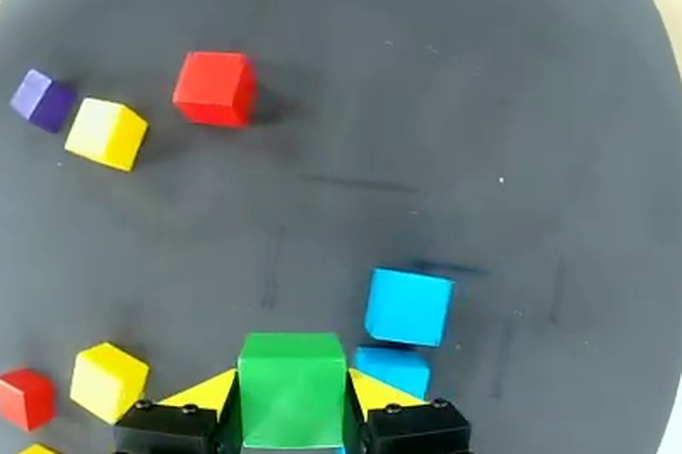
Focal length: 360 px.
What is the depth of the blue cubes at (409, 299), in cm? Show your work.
Real size ~ 3.1 cm
Edges: (403, 344), (414, 271)
Apparent size = sqrt((414 - 403)**2 + (344 - 271)**2) = 74 px
Distance from the camera = focal length * real size / apparent size = 360 * 3.1 / 74 = 15.1 cm
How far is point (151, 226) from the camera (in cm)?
18.4
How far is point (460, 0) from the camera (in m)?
0.18
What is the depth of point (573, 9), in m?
0.17
